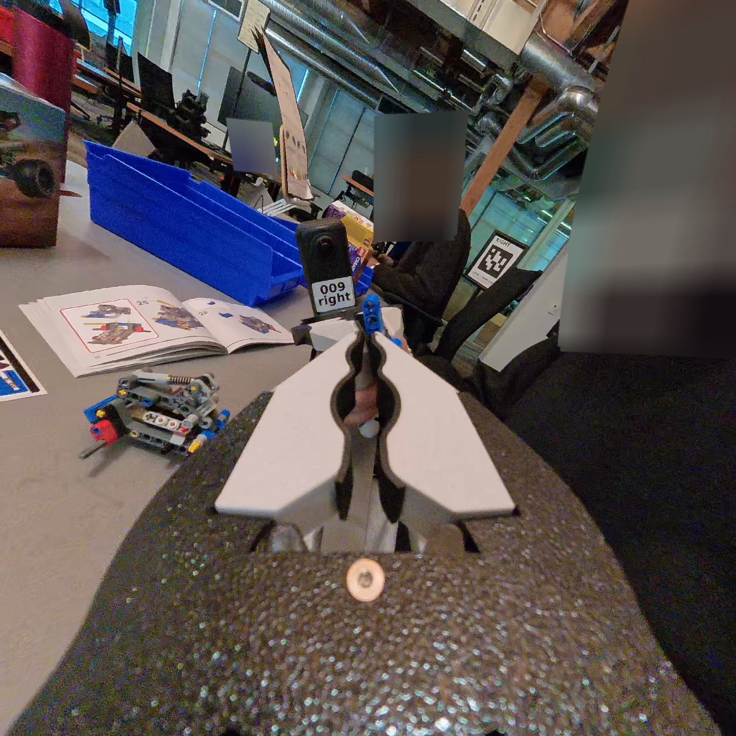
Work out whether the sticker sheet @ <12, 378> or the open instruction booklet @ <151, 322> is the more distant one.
The open instruction booklet
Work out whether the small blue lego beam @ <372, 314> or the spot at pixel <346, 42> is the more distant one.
The spot at pixel <346, 42>
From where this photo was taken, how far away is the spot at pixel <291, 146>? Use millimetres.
1127 mm
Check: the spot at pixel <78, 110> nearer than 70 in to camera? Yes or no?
No
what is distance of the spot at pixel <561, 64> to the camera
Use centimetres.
274.3 cm
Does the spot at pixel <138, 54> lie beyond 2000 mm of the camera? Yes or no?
Yes
